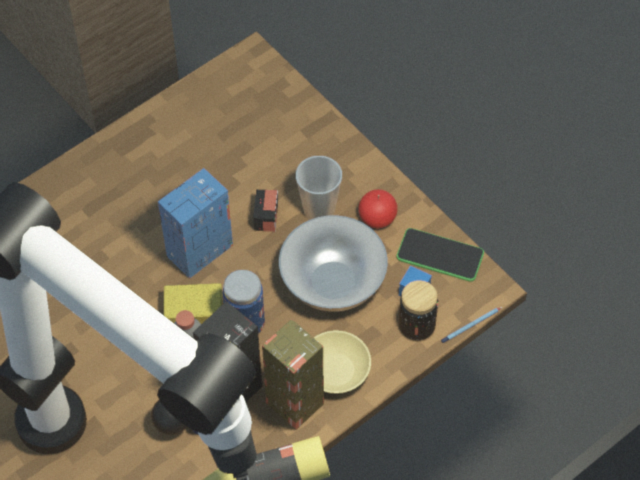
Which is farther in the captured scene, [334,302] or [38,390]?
[334,302]

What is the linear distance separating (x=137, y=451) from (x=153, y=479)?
58mm

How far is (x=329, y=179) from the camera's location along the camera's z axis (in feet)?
9.446

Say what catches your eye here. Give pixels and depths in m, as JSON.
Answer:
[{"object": "bowl", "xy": [343, 361], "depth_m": 2.748}, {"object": "box", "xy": [196, 223], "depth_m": 2.724}]

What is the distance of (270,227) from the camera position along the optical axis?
113.37 inches

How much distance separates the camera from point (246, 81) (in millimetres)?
3071

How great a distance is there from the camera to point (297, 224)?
290.0 centimetres

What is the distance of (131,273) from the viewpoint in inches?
112.10

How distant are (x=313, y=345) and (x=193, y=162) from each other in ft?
1.902

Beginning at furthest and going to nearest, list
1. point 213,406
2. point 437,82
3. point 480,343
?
point 437,82
point 480,343
point 213,406

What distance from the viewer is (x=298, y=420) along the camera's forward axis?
2.663m

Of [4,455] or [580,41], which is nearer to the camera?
[4,455]

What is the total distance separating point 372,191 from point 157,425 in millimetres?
574

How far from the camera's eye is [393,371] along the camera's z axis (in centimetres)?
274.2

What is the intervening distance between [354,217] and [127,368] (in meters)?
0.494

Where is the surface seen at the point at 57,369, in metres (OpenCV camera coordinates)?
(-0.407, 0.201, 2.507)

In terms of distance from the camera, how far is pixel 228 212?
9.122ft

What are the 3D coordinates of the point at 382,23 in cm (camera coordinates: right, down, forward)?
(16.7, -57.9, 432.7)
